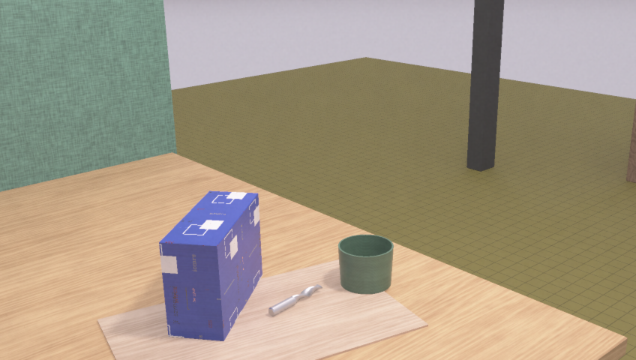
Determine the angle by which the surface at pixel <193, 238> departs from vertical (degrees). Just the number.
90
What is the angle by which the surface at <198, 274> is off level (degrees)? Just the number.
90
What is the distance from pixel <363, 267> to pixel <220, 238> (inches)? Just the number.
8.7
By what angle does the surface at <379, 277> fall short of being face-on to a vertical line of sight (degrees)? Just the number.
87
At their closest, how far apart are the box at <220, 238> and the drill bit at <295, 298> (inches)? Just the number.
1.5
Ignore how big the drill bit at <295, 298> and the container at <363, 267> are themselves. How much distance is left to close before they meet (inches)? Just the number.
1.2
